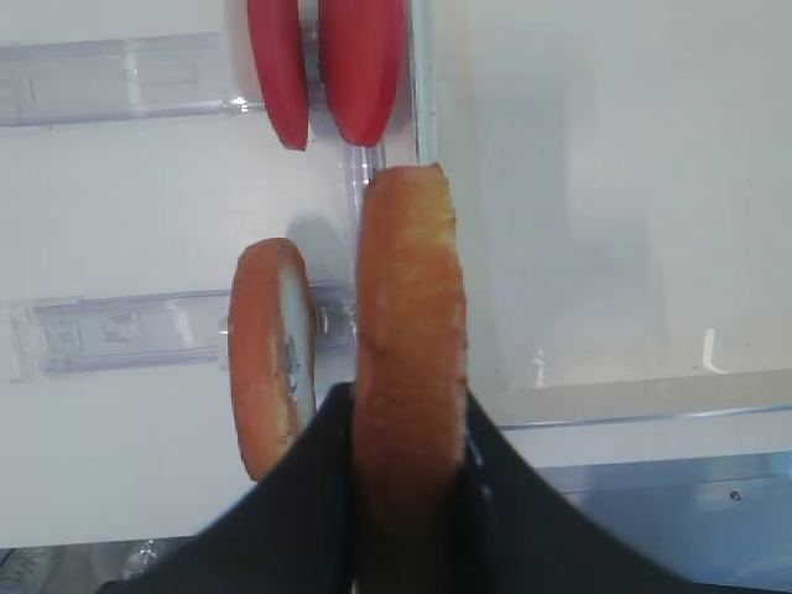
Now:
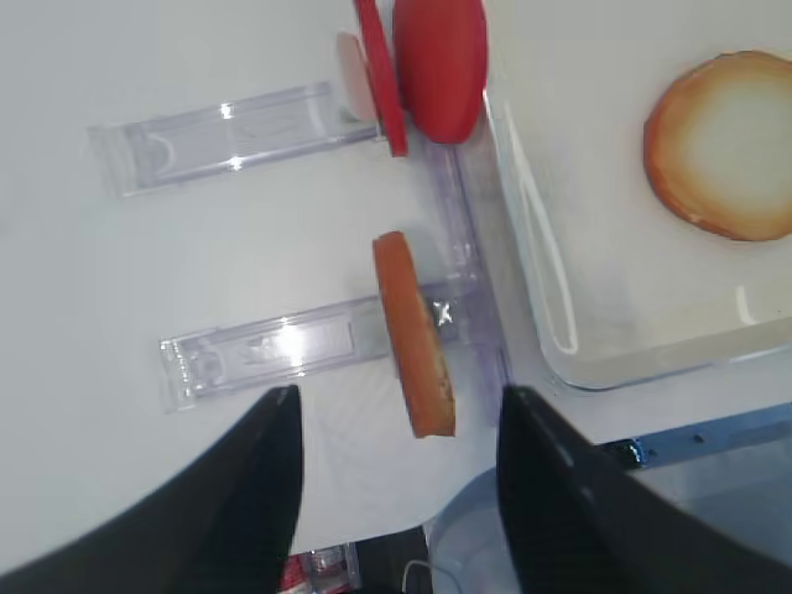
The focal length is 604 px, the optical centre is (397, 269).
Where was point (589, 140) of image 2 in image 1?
[527, 152]
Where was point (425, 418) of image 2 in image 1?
[261, 472]
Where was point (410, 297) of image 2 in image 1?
[259, 340]
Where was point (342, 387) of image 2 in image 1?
[213, 381]
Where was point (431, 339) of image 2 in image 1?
[277, 392]
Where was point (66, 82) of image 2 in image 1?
out of view
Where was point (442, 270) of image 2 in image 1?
[342, 272]
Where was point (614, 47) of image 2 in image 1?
[575, 48]
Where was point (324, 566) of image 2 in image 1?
hidden
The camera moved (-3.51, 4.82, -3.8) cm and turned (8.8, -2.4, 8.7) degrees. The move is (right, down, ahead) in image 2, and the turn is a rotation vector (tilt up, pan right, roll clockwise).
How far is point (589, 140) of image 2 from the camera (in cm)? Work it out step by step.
In image 1: (527, 152)
Lens distortion: small
With the camera's turn undone = (527, 152) rotated by (-8.8, 2.4, -8.7) degrees = (539, 225)
Shift in y = 225 − 140 = 85 px
Pixels from centre = 225 − 269 = -44 px
Depth = (focal length × move down − pixels from centre × move ahead) / shift = (604 × 4.82 − (-44) × (-3.8)) / 85 = (2911.28 − 167.2) / 85 = 2744.08 / 85 = 32.3 cm
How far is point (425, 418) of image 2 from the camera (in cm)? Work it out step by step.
In image 1: (261, 472)
Lens distortion: small
With the camera's turn undone = (261, 472) rotated by (-8.8, 2.4, -8.7) degrees = (320, 597)
Shift in y = 597 − 418 = 179 px
Pixels from centre = 597 − 269 = 328 px
Depth = (focal length × move down − pixels from centre × move ahead) / shift = (604 × 4.82 − 328 × (-3.8)) / 179 = (2911.28 − (-1246.4)) / 179 = 4157.68 / 179 = 23.2 cm
